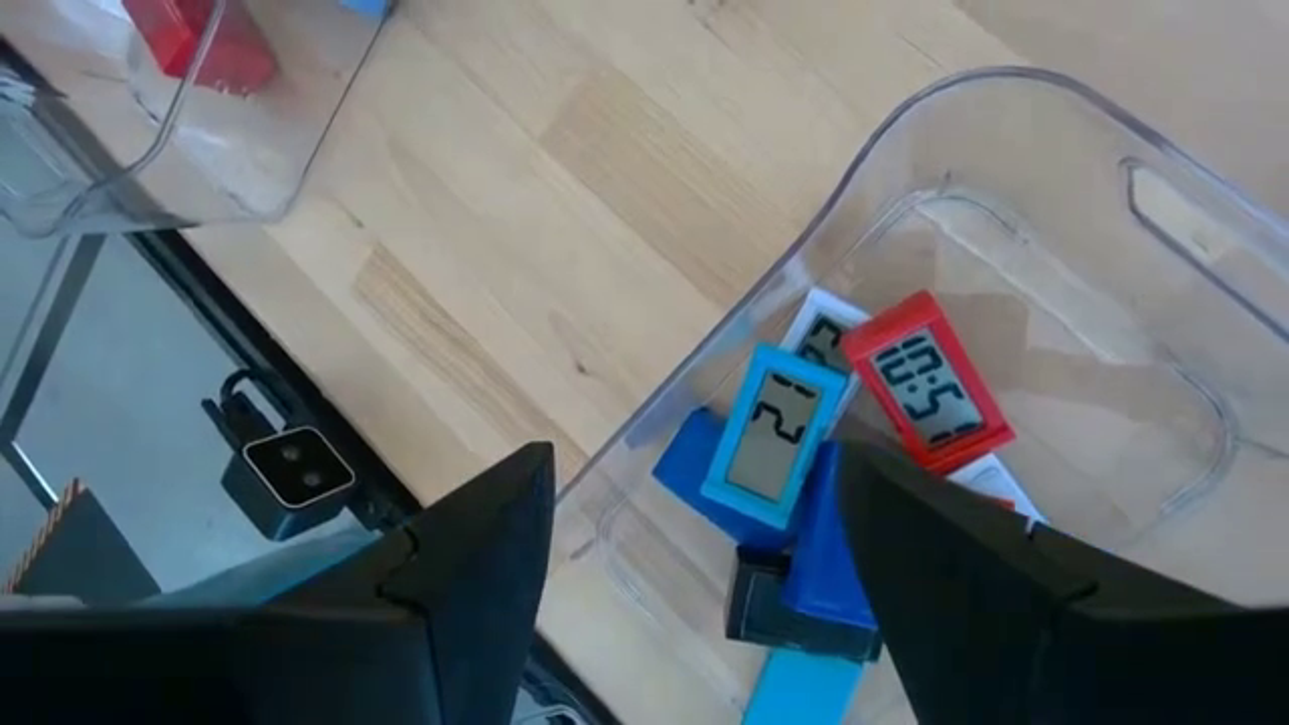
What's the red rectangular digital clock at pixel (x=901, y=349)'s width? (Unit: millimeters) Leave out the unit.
33
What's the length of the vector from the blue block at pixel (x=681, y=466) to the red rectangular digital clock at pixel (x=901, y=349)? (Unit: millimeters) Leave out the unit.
101
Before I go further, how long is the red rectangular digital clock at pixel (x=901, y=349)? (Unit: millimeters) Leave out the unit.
63
